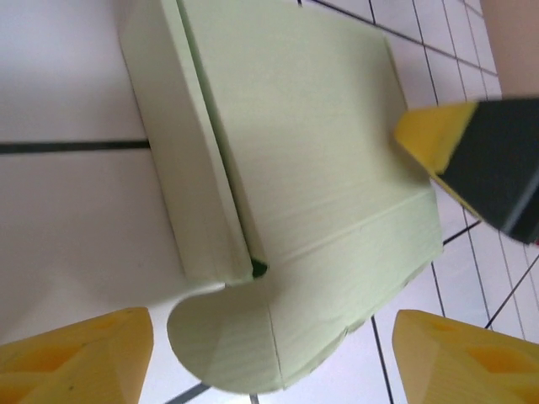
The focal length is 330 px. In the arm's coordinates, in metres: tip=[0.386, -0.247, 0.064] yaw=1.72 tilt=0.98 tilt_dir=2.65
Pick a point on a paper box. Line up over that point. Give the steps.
Paper box: at (281, 84)
Where the gripper would land: (262, 324)
Error right in the image ~ 0.010 m
Error up in the image ~ 0.085 m
Image right, in the arm's axes = (cos(yaw), sin(yaw)) = (cos(1.72), sin(1.72)) = (-0.149, 0.989)
Image up, in the arm's axes = (-sin(yaw), cos(yaw)) = (-0.989, -0.149)
Move = error right * image right + error up * image up = 0.010 * (-0.149, 0.989) + 0.085 * (-0.989, -0.149) = (-0.086, -0.003) m
Target = tip + move = (0.386, -0.247) + (-0.086, -0.003) = (0.300, -0.250) m
Length of the move = sqrt((-0.086)**2 + (-0.003)**2) = 0.086 m
Lined up already (within 0.02 m)? 0.086 >= 0.02, so no
